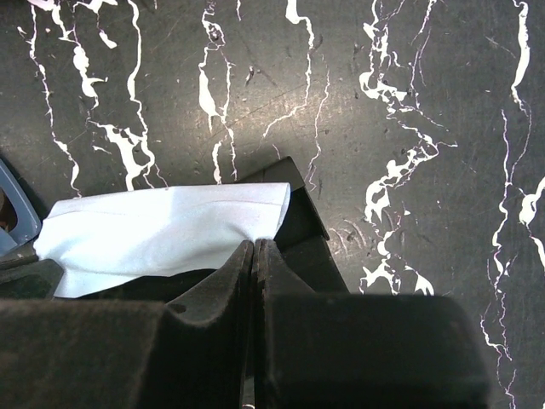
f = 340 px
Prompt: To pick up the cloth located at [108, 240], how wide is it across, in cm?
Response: 4.5

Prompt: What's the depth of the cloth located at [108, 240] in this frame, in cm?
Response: 17.3

